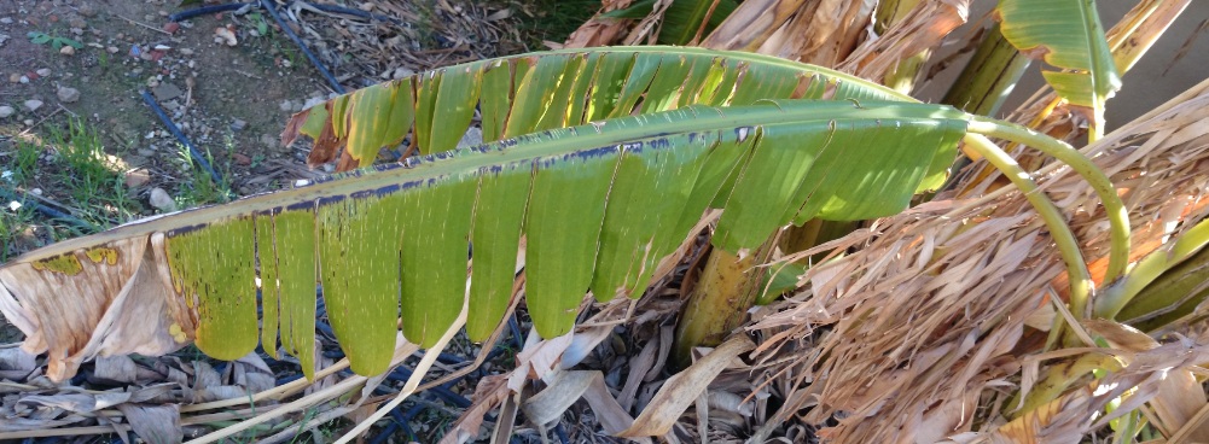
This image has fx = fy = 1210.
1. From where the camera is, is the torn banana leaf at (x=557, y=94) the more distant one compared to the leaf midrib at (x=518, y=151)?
Yes
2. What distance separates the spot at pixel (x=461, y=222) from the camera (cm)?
148.3 centimeters
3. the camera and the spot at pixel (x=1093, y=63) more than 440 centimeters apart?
No
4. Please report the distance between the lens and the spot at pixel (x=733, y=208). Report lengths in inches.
62.1 inches
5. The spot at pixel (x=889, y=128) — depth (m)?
1.546 meters
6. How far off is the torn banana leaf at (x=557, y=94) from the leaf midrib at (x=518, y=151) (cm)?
36.0 centimeters
